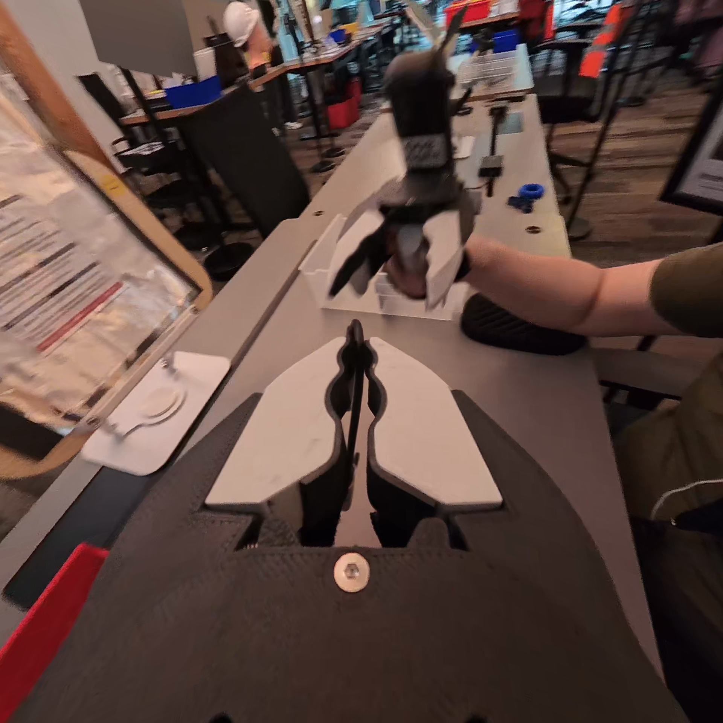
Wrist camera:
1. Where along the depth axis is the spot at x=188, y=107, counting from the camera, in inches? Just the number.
76.8
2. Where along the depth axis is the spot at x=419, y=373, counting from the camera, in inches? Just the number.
4.0
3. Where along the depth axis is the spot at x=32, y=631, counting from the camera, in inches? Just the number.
10.2
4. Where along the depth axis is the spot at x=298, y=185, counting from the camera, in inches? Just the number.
48.9
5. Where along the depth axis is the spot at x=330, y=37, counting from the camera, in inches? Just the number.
145.3
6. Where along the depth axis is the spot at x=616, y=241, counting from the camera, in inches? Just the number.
67.4
